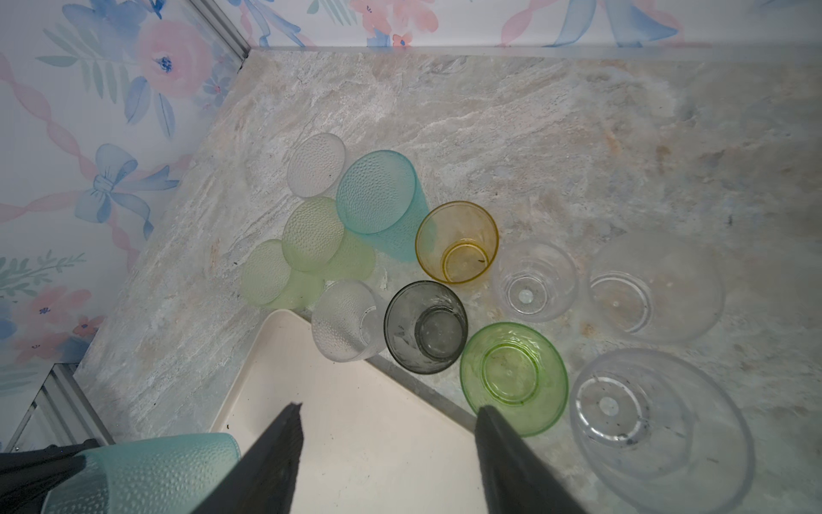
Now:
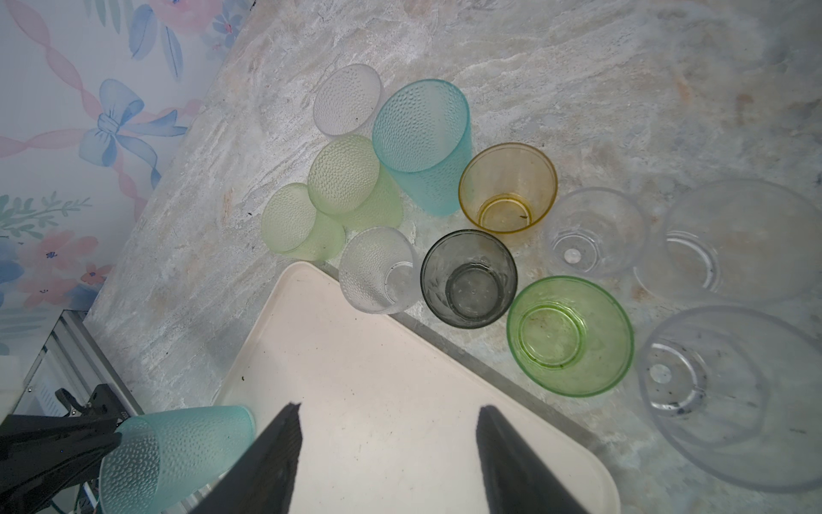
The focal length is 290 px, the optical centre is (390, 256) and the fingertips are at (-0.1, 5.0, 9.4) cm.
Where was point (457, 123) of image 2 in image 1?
[409, 186]
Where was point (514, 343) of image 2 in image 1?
[478, 381]
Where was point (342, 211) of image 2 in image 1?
[313, 266]
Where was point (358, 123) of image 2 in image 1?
[330, 181]
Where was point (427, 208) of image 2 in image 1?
[395, 256]
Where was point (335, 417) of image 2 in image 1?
[315, 463]
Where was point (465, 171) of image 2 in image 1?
[420, 228]
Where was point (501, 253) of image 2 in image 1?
[456, 301]
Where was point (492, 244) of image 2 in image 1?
[448, 293]
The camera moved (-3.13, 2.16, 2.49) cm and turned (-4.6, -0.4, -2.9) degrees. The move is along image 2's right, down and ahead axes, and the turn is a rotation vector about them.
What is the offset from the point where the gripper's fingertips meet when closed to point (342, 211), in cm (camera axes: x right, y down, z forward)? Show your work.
Same point in image 1: (313, 266)
Lens distortion: small, but non-square pixels can throw off triangulation
Depth by eye ≈ 25.6 cm
Right of the camera ≈ -4.2 cm
Down from the camera ≈ -3.7 cm
From the fingertips = (right, down, depth) - fingertips = (-4.2, -3.7, 25.6) - (-0.1, 5.0, 9.4) = (-4.1, -8.7, 16.2) cm
Between the fingers? no
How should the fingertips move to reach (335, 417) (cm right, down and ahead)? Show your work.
Same point in image 1: (315, 463)
Lens distortion: small
With the camera's turn undone = (315, 463) rotated by (4.6, 0.4, 2.9) degrees = (312, 426)
Parallax in x = 312 - 335 = -23 px
Pixels from centre = 312 - 390 = -78 px
Depth = (focal length × move right - pixels from centre × move ahead) / parallax = (290 × (-3.13) - (-78) × 2.49) / (-23) = (-907.7 - (-194.22)) / (-23) = -713.48 / (-23) = 31.0 cm
Right of the camera ≈ -5.9 cm
Down from the camera ≈ 16.2 cm
From the fingertips = (right, down, depth) - fingertips = (-5.9, 16.2, 31.0) - (-0.1, 5.0, 9.4) = (-5.8, 11.2, 21.6) cm
Between the fingers? no
